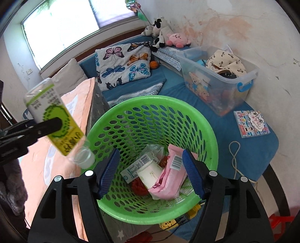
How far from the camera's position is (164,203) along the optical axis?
207 mm

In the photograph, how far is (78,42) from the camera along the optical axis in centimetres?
125.3

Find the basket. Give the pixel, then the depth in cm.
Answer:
[197,120], 21.3 cm

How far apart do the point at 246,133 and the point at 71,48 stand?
7.603 feet

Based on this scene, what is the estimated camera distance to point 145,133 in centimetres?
36.2

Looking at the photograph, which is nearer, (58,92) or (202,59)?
(202,59)

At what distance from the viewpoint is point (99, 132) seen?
0.839 ft

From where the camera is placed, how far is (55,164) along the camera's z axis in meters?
0.219

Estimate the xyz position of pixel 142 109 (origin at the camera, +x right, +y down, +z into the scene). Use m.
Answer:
(-0.022, -0.029, 0.294)

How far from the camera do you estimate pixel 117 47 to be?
95.7 centimetres

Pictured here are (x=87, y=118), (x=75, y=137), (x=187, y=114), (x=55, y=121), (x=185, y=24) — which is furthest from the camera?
(x=185, y=24)

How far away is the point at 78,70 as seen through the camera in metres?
0.958

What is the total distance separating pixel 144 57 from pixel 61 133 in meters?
1.115

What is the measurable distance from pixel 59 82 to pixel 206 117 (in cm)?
138.4

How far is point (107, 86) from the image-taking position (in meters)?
1.033

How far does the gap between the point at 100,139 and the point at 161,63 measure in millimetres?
1076

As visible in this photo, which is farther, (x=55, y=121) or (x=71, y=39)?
(x=71, y=39)

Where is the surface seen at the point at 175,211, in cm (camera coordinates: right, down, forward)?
(3.3, 12.5, 12.1)
